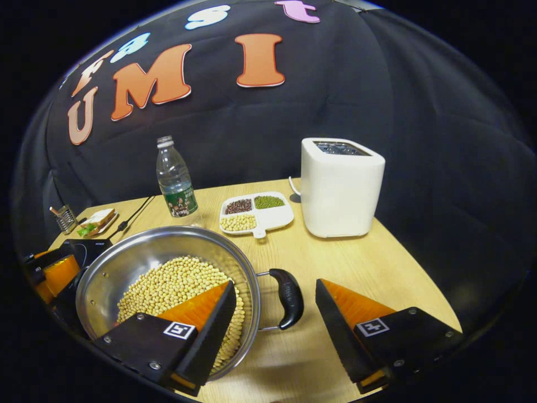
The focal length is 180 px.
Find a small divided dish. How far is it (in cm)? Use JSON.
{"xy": [255, 211], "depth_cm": 37.7}
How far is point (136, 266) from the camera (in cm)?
21.1
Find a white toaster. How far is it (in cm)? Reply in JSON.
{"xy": [342, 187], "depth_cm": 24.2}
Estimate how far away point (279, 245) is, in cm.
29.9
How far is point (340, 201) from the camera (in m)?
0.25
